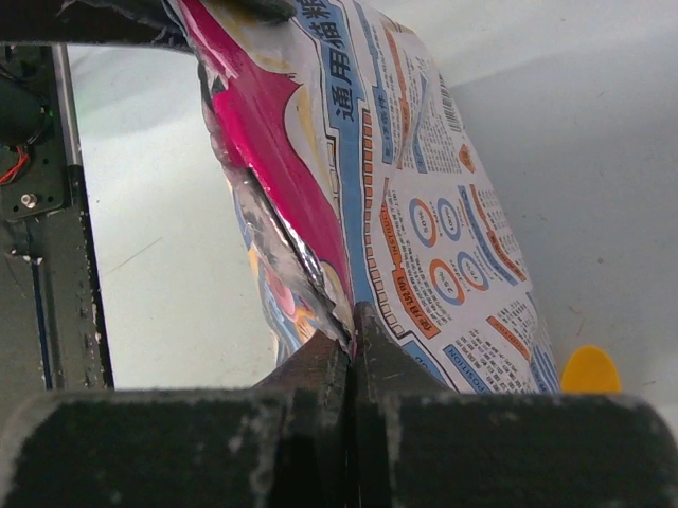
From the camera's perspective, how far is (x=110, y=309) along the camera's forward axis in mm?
446

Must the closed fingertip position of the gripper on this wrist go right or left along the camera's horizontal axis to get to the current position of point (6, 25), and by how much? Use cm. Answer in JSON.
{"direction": "left", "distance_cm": 7.1}

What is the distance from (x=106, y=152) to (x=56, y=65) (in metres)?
0.112

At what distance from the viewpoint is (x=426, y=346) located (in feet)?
0.545

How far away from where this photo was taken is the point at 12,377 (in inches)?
17.80

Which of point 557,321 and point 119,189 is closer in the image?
point 557,321

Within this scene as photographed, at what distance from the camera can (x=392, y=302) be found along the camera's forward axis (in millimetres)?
159

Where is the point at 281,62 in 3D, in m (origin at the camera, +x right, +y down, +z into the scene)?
(-0.016, -0.054, 0.129)

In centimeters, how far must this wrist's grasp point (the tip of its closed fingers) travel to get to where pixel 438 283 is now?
5.6

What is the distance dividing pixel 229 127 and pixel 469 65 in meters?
0.361

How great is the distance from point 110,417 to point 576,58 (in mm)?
461

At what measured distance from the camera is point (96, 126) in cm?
46.8

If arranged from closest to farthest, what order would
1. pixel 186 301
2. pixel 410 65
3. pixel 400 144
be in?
1. pixel 400 144
2. pixel 410 65
3. pixel 186 301

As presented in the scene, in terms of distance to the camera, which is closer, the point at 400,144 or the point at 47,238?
the point at 400,144

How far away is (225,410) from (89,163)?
1.660ft

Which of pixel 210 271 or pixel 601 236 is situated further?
pixel 210 271

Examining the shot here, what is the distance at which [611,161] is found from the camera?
378mm

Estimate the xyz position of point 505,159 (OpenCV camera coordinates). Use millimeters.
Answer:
(146, -83, 393)

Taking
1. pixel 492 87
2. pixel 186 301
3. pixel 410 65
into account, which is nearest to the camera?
pixel 410 65

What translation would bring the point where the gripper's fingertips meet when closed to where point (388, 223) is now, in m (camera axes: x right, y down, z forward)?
(0.015, -0.029, 0.024)

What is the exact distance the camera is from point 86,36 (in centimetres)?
10.4

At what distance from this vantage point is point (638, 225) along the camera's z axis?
1.211 feet

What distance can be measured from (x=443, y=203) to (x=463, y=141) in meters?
0.094

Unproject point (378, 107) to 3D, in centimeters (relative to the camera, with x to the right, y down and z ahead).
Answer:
(1.6, -6.0, 18.8)

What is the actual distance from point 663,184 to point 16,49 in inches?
24.90

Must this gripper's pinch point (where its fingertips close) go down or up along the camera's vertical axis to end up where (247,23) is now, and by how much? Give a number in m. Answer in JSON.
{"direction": "up", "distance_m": 0.080}

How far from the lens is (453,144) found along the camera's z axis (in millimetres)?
279
